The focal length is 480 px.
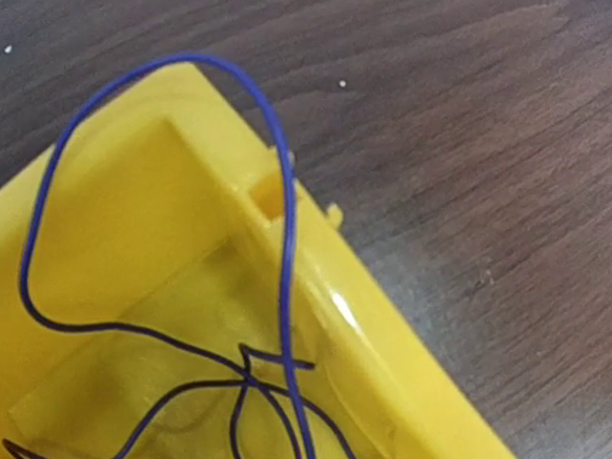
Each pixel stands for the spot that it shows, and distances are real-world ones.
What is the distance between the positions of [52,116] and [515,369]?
0.646ft

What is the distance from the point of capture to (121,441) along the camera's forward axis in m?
0.133

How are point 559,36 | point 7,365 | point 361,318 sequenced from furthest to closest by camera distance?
1. point 559,36
2. point 7,365
3. point 361,318

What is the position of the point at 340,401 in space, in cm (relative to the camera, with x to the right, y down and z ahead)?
(1.0, 5.1, 13.6)

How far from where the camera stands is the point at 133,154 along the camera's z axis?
0.085 meters

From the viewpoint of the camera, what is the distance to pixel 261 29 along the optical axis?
183 mm

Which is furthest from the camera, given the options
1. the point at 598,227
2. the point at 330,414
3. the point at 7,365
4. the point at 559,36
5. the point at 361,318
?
the point at 559,36

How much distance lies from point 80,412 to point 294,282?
10.6cm

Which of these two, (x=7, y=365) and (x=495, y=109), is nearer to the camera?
(x=7, y=365)

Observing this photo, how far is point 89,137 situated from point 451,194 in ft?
0.396

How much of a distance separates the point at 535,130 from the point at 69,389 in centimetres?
19.2

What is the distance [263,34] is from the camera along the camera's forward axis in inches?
7.18

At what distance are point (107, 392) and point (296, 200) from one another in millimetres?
103

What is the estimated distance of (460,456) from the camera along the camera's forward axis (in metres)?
0.065

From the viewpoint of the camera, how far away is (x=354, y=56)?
17.9 centimetres

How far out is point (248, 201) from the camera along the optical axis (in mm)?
77

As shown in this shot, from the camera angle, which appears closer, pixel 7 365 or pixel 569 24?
pixel 7 365

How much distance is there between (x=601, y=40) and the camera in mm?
186

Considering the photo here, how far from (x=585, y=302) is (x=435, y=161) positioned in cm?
7.4

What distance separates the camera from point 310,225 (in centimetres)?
7.5

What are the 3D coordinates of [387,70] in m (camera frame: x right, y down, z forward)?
(0.031, -0.061, 0.177)

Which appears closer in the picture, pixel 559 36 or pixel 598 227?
pixel 598 227

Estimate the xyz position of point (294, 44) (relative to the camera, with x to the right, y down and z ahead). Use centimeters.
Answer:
(-0.5, -7.3, 18.0)
